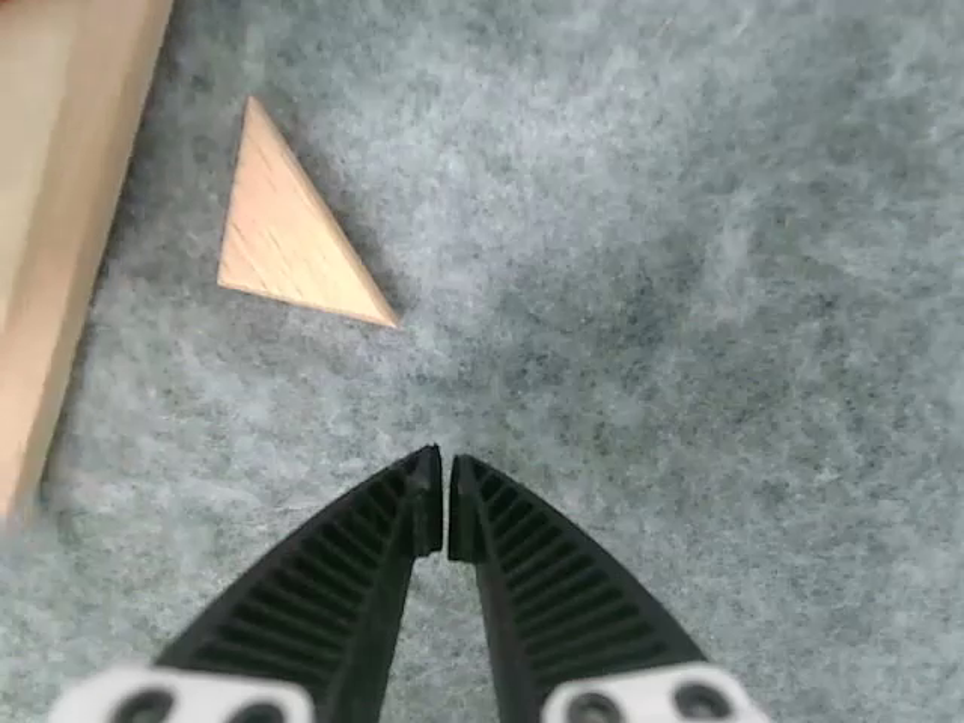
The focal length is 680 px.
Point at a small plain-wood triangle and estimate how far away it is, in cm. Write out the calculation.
Pixel: (294, 232)
Edges: (218, 278), (328, 208)
Size in the image = sqrt((328 - 218)^2 + (278 - 208)^2) = 130 px
Real size: about 2.5 cm
Depth = focal length * real size / size in the image = 680 * 2.5 / 130 = 13.1 cm
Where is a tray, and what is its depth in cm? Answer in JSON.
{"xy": [62, 198], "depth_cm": 12.4}
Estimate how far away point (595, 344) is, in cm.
13.8
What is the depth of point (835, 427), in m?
0.141
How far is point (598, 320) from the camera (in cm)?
13.7
